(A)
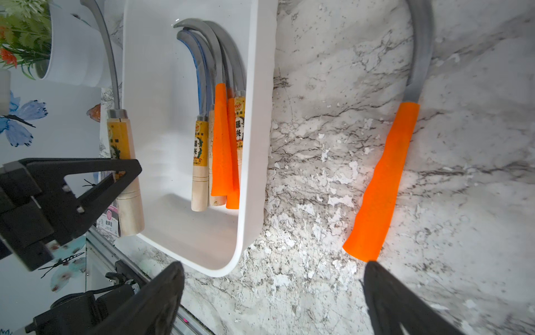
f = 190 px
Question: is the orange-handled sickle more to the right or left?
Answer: right

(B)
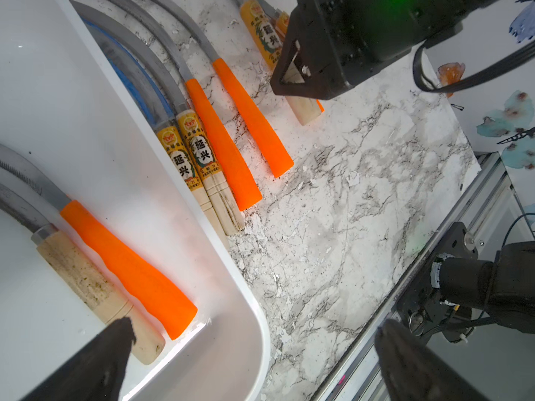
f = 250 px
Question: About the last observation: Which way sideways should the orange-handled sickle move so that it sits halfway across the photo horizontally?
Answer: right

